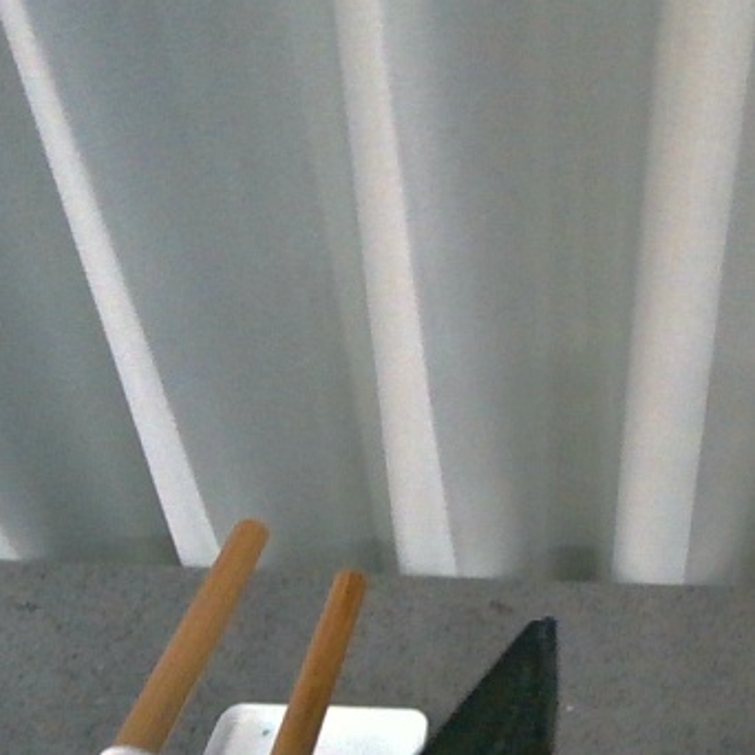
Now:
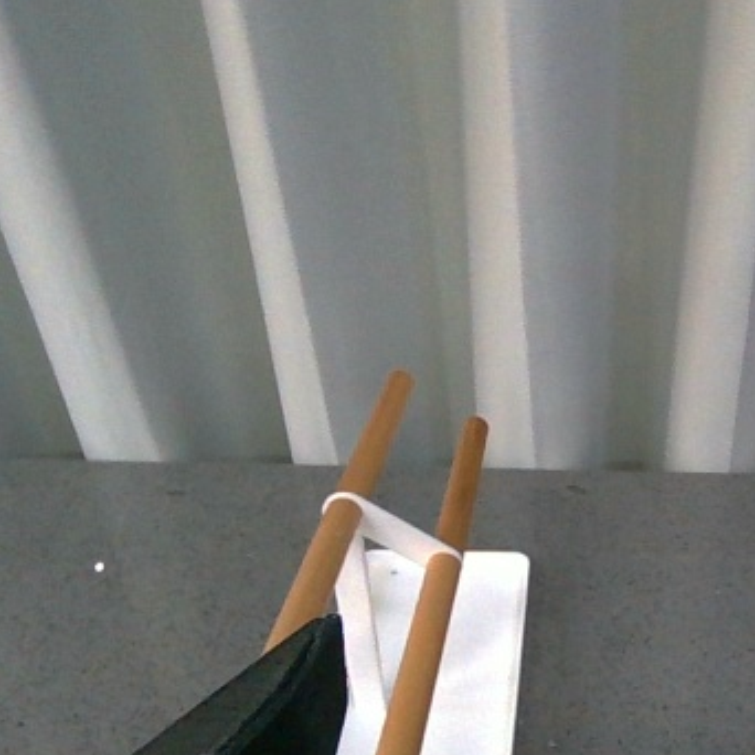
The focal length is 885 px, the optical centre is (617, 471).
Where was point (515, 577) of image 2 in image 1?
[410, 741]
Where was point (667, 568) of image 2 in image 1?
[597, 727]
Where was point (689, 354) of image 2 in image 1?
[636, 457]
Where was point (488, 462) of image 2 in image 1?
[405, 565]
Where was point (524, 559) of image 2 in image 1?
[421, 718]
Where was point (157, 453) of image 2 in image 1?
[15, 551]
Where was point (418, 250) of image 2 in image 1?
[314, 326]
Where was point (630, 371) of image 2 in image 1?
[569, 468]
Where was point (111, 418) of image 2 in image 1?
out of view
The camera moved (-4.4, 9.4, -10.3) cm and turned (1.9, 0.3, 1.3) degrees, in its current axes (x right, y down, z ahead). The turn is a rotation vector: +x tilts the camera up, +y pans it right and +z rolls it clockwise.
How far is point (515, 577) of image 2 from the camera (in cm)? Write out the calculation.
Same point in image 1: (410, 741)
Lens distortion: small
With the camera's turn undone = (410, 741) rotated by (-1.9, -0.3, -1.3) degrees = (409, 779)
Shift in y = 779 - 577 = 202 px
Pixels from centre = 779 - 471 = 308 px
Depth = (focal length · move down - pixels from centre · move ahead) / shift = (885 · 9.4 - 308 · (-10.3)) / 202 = (8319 - (-3172.4)) / 202 = 11491.4 / 202 = 56.9 cm
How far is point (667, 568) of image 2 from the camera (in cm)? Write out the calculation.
Same point in image 1: (597, 727)
Lens distortion: small
With the camera's turn undone = (597, 727) rotated by (-1.9, -0.3, -1.3) degrees = (598, 760)
Shift in y = 760 - 568 = 192 px
Pixels from centre = 760 - 471 = 289 px
Depth = (focal length · move down - pixels from centre · move ahead) / shift = (885 · 9.4 - 289 · (-10.3)) / 192 = (8319 - (-2976.7)) / 192 = 11295.7 / 192 = 58.8 cm
